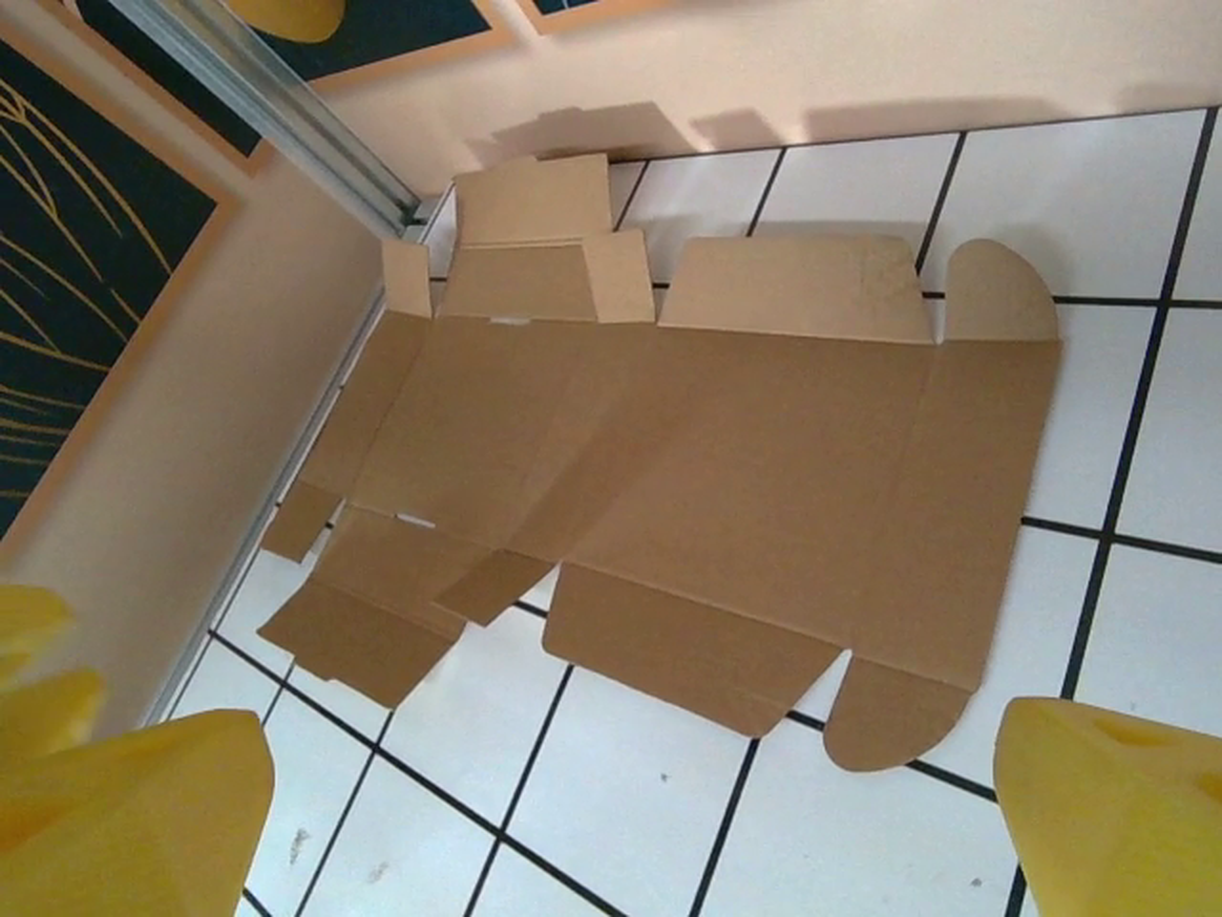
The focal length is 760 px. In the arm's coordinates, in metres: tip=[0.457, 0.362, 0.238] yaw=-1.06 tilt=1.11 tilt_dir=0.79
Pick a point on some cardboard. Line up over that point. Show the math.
Cardboard: at (770, 482)
Going straight down, the gripper lands at: (948, 871)
Gap right in the picture ≈ -0.038 m
Gap up in the picture ≈ 0.163 m
Picture right, in the arm's axes = (cos(yaw), sin(yaw)) = (cos(-1.06), sin(-1.06)) = (0.489, -0.872)
Picture up, in the arm's axes = (-sin(yaw), cos(yaw)) = (0.872, 0.489)
Move = gap right * picture right + gap up * picture up = -0.038 * (0.489, -0.872) + 0.163 * (0.872, 0.489) = (0.124, 0.113) m
Goal = tip + move = (0.457, 0.362) + (0.124, 0.113) = (0.581, 0.475) m
Length of the move = sqrt(0.124^2 + 0.113^2) = 0.168 m
Lined up to begin with (within 0.02 m)? 0.168 >= 0.02, so no
